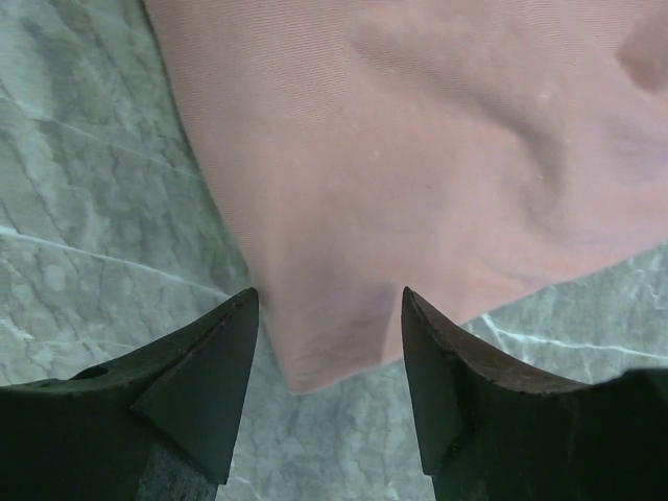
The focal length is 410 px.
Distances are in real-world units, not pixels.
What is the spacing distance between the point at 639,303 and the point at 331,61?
0.227 metres

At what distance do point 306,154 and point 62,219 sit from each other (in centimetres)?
8.5

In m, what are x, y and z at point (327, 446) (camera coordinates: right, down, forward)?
(-0.008, 0.101, 0.209)

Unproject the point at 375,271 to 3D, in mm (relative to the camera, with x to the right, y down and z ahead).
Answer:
(14, 10, 170)

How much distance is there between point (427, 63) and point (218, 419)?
0.413ft

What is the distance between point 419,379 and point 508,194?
0.313ft

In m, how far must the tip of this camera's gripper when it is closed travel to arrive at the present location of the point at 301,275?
0.016

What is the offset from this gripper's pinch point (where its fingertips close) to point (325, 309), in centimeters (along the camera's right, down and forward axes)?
(-0.2, 0.7, 2.1)

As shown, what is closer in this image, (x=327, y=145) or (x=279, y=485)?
(x=327, y=145)

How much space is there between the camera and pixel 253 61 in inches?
4.96

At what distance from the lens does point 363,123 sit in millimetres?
144

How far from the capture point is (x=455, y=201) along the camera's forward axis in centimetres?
16.5

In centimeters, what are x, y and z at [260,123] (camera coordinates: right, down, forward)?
(-2.7, -4.1, 13.5)

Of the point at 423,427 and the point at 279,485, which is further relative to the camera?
the point at 279,485

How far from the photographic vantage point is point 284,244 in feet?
0.500

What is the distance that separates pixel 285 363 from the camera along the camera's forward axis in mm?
179

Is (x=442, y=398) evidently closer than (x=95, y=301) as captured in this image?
Yes

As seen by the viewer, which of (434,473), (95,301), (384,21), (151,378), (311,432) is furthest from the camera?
(311,432)

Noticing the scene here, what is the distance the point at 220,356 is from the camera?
0.105m

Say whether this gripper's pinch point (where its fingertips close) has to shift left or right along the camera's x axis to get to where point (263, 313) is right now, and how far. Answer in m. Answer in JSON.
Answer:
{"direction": "left", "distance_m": 0.027}

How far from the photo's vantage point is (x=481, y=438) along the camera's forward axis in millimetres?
63

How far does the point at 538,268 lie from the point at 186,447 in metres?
0.167

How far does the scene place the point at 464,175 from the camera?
16.2 cm

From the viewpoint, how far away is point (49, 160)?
0.130m

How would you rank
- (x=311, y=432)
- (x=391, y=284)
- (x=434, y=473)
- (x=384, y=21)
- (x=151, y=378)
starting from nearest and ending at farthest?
(x=151, y=378), (x=434, y=473), (x=384, y=21), (x=391, y=284), (x=311, y=432)

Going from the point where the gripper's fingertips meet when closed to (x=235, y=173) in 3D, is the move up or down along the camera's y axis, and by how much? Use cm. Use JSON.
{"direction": "up", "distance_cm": 4.4}

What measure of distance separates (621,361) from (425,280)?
0.167m
